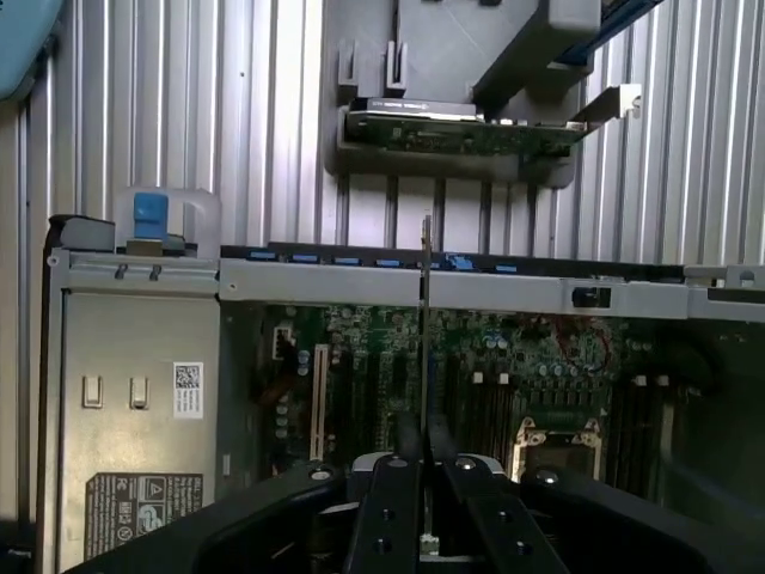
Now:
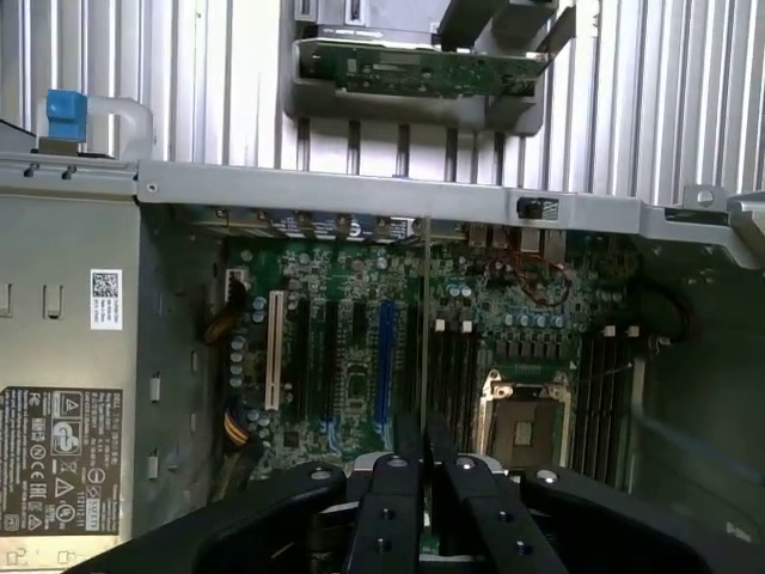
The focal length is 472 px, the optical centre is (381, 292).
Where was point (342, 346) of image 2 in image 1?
[382, 396]
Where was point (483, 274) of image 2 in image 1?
[518, 326]
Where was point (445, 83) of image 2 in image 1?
[484, 146]
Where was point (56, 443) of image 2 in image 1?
[142, 524]
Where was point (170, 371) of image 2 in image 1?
[233, 441]
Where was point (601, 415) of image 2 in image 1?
[631, 459]
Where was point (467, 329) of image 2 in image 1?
[504, 381]
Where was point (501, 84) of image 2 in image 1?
[539, 147]
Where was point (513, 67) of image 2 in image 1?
[552, 135]
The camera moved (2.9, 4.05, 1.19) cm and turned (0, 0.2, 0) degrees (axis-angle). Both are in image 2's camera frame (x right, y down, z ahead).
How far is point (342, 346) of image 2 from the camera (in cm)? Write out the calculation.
Same point in image 1: (382, 396)
Lens distortion: small
Corrected for the turn = (382, 396) rotated by (0, -0.2, 0) degrees = (380, 396)
Parallax in y = 396 - 346 = 50 px
Pixels from centre = 396 - 292 = 104 px
Depth = (focal length * move down - pixels from centre * move ahead) / parallax = (472 * 4.05 - 104 * 1.19) / 50 = (1911.6 - 123.76) / 50 = 1787.84 / 50 = 35.8 cm
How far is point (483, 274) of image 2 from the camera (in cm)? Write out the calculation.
Same point in image 1: (518, 326)
Lens distortion: small
Corrected for the turn = (518, 326) rotated by (0, -0.2, 0) degrees = (516, 326)
Parallax in y = 326 - 274 = 52 px
Pixels from centre = 326 - 292 = 34 px
Depth = (focal length * move down - pixels from centre * move ahead) / parallax = (472 * 4.05 - 34 * 1.19) / 52 = (1911.6 - 40.46) / 52 = 1871.14 / 52 = 36.0 cm
